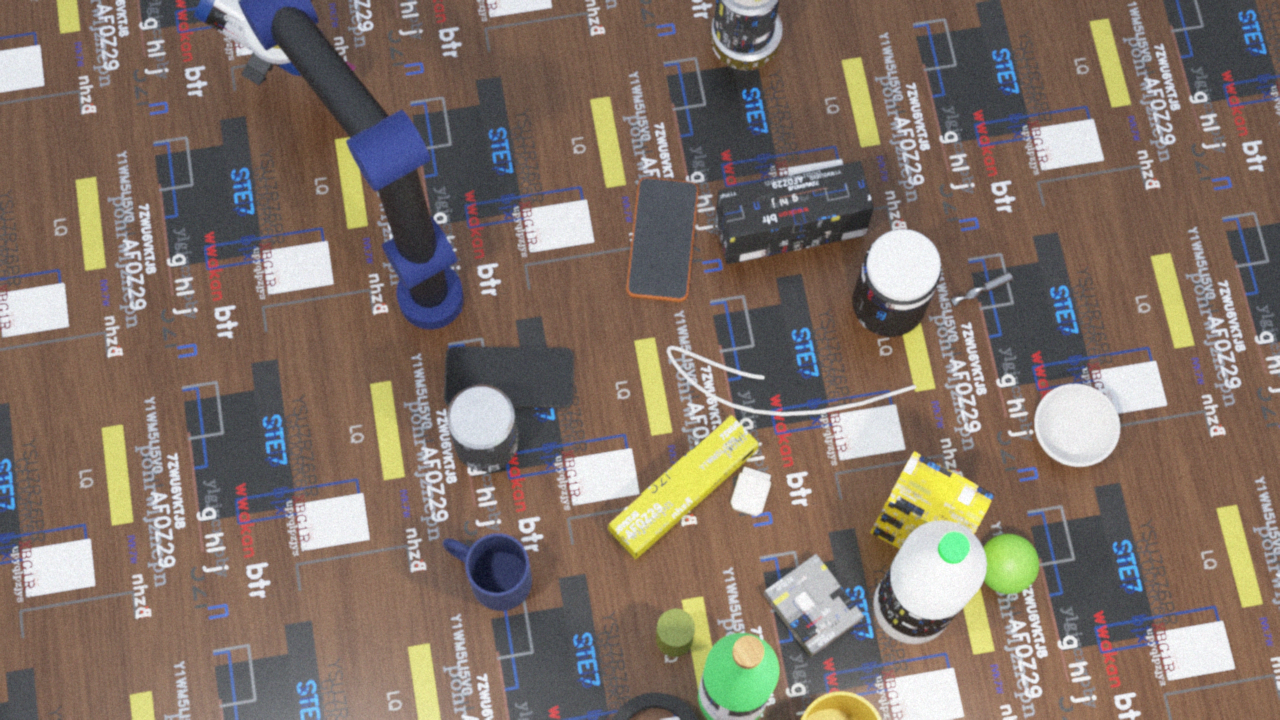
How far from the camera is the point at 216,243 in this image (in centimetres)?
251.2

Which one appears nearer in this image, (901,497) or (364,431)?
(901,497)

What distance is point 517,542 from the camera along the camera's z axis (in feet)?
7.607

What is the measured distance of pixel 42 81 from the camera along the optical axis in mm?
2571

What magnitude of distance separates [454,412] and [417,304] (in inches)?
6.91

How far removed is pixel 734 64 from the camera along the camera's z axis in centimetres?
257.2

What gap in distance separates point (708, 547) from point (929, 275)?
0.394 metres

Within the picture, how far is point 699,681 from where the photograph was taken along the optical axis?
2.366 meters

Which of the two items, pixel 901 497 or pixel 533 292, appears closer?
pixel 901 497

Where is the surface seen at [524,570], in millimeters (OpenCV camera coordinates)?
(-130, 237, 2397)

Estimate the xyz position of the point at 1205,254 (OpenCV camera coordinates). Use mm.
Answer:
(670, -125, 2522)

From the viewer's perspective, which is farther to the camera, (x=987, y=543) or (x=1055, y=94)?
(x=1055, y=94)

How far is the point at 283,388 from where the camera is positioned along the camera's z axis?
2.461m

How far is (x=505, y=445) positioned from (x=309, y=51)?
49.2 centimetres

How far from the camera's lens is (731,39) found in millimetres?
2523

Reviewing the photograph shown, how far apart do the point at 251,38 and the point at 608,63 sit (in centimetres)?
45.9

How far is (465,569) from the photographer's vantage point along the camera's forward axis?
2.401 meters
